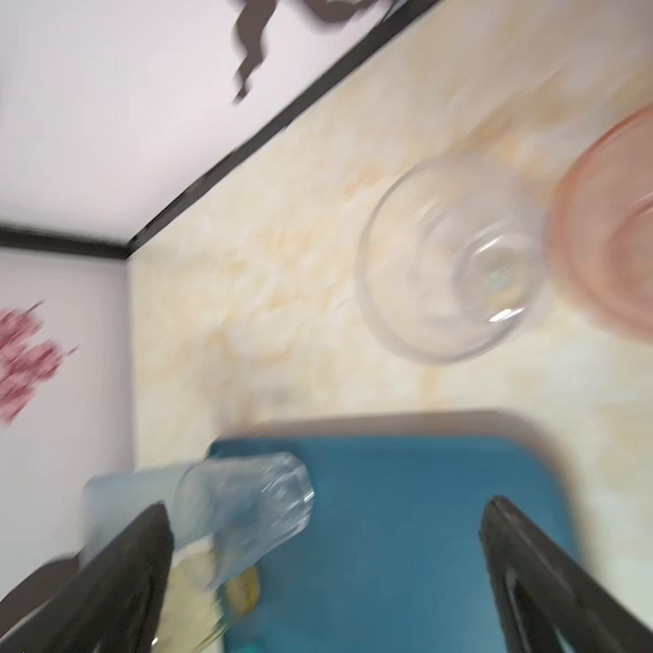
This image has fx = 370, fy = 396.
Tell me whether the dark teal tray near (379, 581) sits left of the fingers.
a: No
b: Yes
Answer:
a: No
What's the depth to the dark teal tray?
a: 0.027 m
b: 0.273 m
c: 0.126 m
d: 0.058 m
Answer:
b: 0.273 m
wrist camera: gripper needs up or down to point at the dark teal tray?
a: down
b: up
Answer:
a: down
